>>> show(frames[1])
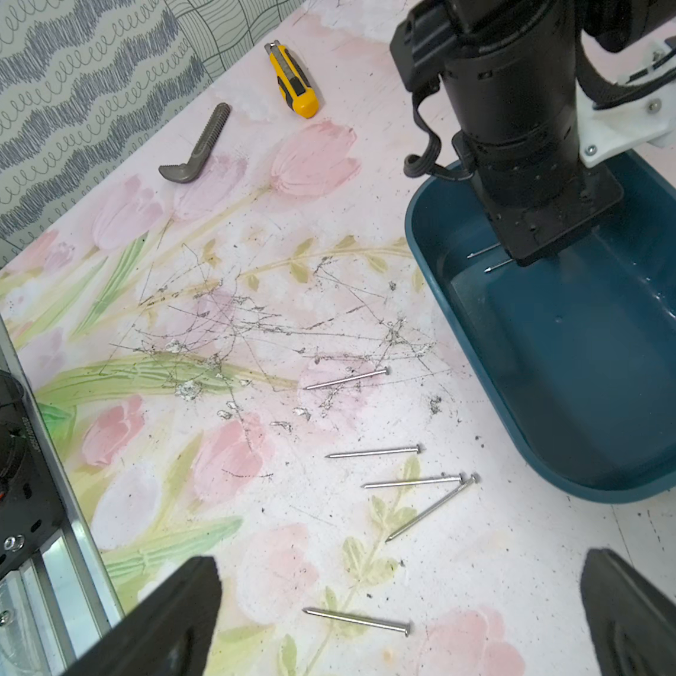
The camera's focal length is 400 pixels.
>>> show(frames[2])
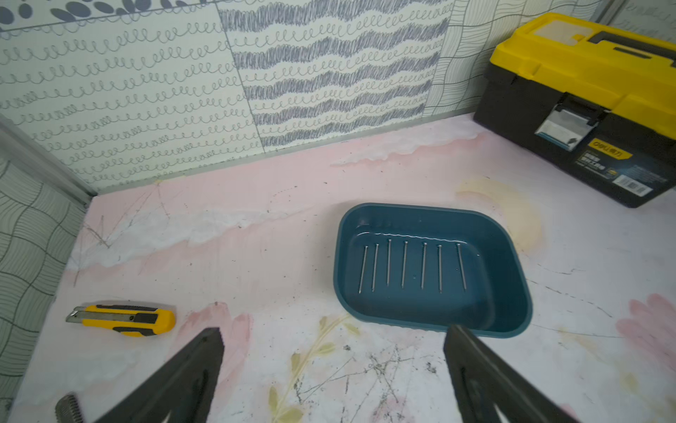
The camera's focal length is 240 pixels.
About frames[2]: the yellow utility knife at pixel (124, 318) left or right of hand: left
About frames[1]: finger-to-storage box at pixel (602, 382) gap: 24.4 centimeters
